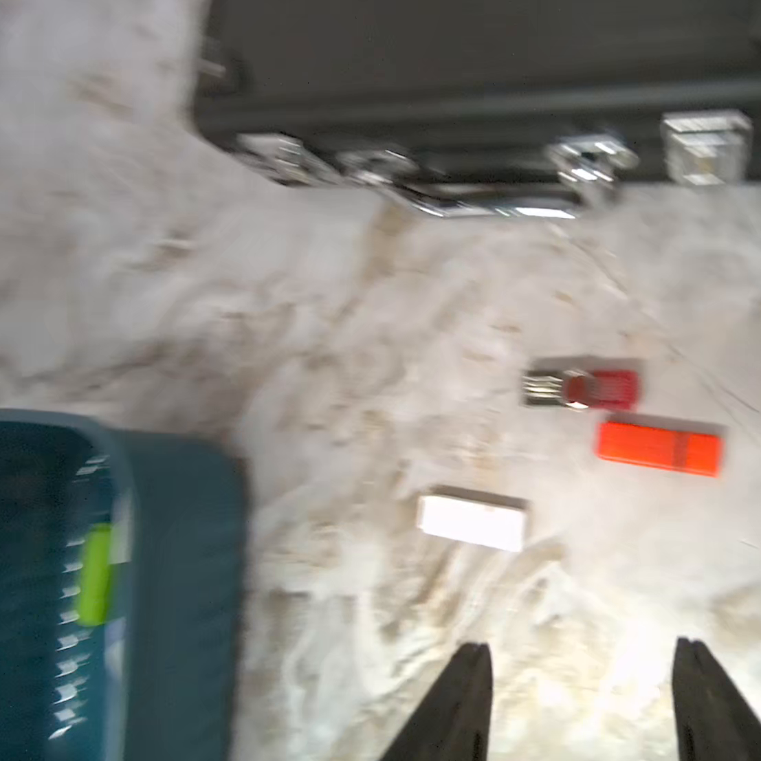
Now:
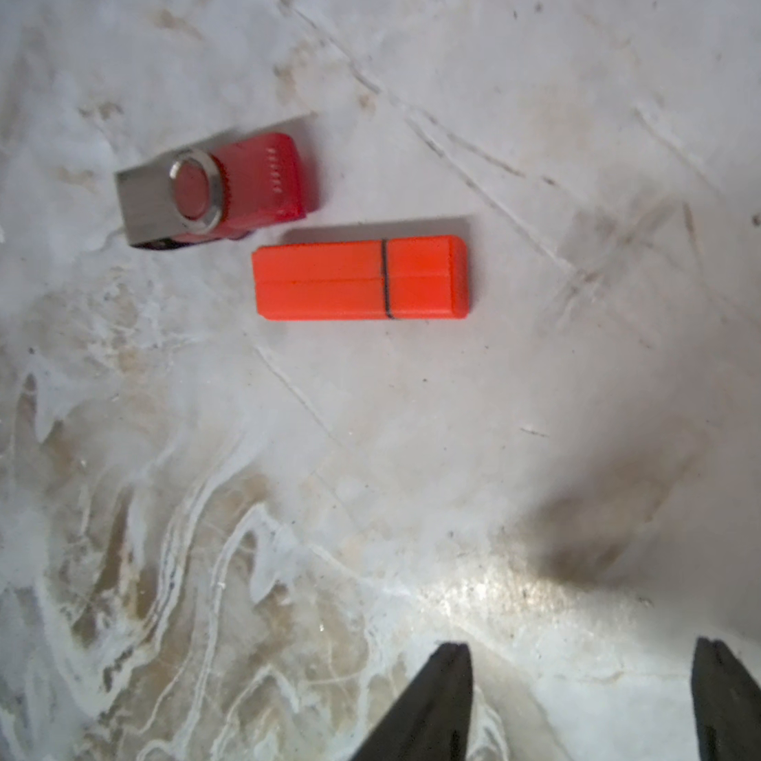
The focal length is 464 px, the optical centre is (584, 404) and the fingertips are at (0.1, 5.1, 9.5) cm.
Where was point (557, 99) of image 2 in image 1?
out of view
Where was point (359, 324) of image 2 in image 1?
[654, 470]
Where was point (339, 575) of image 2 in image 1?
[601, 613]
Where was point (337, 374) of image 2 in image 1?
[627, 493]
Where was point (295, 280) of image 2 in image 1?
[625, 442]
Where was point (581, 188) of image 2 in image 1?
out of view
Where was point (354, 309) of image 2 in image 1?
[656, 462]
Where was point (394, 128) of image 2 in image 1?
[687, 375]
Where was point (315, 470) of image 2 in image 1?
[599, 545]
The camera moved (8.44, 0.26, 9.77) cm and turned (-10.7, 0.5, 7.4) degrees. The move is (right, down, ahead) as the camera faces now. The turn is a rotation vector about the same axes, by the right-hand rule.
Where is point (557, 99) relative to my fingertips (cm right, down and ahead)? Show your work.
Same point in image 1: out of view, so can't triangulate
Depth ≈ 9.7 cm
Right of the camera ≈ -0.6 cm
Down from the camera ≈ -6.0 cm
From the fingertips = (right, down, depth) − fingertips = (-0.6, -6.0, 9.7) − (0.1, 5.1, 9.5) = (-0.7, -11.1, 0.2) cm
Between the fingers? no
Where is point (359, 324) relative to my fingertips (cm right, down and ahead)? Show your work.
Same point in image 1: (654, 470)
Lens distortion: small
Corrected for the turn = (654, 470) rotated by (10.7, -0.5, -7.4) degrees = (652, 374)
Parallax in x = 652 − 359 = 293 px
Pixels from centre = 652 − 584 = 68 px
Depth = (focal length × move right − pixels from centre × move ahead) ÷ parallax = (464 × 8.44 − 68 × 9.77) ÷ 293 = (3916.16 − 664.36) ÷ 293 = 3251.8 ÷ 293 = 11.1 cm
Right of the camera = (x − centre x) × depth ÷ focal length = (359 − 584) × 11.1 ÷ 464 = -5.4 cm
Down from the camera = (y − centre y) × depth ÷ focal length = (324 − 404) × 11.1 ÷ 464 = -1.9 cm
From the fingertips = (right, down, depth) − fingertips = (-5.4, -1.9, 11.1) − (0.1, 5.1, 9.5) = (-5.5, -7.0, 1.6) cm
Between the fingers? no
